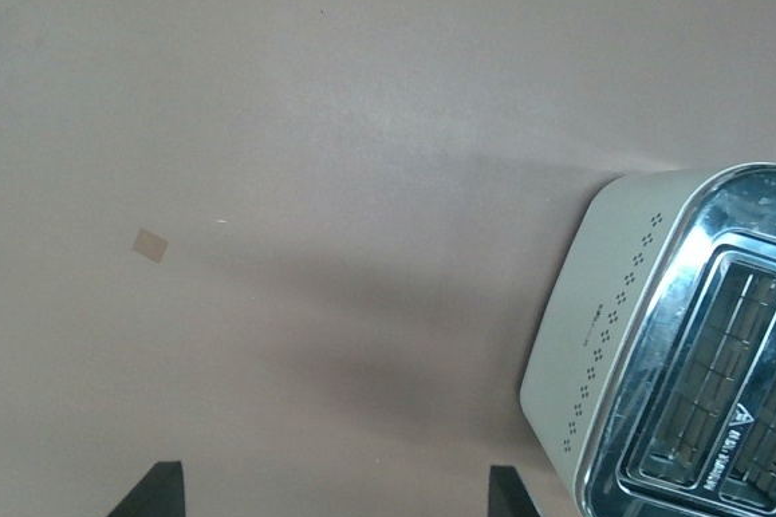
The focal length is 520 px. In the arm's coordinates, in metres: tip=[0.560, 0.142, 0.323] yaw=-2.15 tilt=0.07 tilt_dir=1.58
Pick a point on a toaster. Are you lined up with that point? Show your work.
Toaster: pixel (674, 394)
Going straight down, the gripper lands at: (380, 299)
Error right in the picture: about 0.180 m
Error up in the picture: about -0.027 m
Picture right, in the arm's axes = (cos(yaw), sin(yaw)) = (cos(-2.15), sin(-2.15)) = (-0.547, -0.837)
Picture up, in the arm's axes = (-sin(yaw), cos(yaw)) = (0.837, -0.547)
Move = error right * picture right + error up * picture up = 0.180 * (-0.547, -0.837) + (-0.027) * (0.837, -0.547) = (-0.121, -0.136) m
Target = tip + move = (0.560, 0.142) + (-0.121, -0.136) = (0.439, 0.006) m
Length of the move = sqrt((-0.121)^2 + (-0.136)^2) = 0.182 m
Lined up (within 0.02 m)? 0.182 >= 0.02, so no
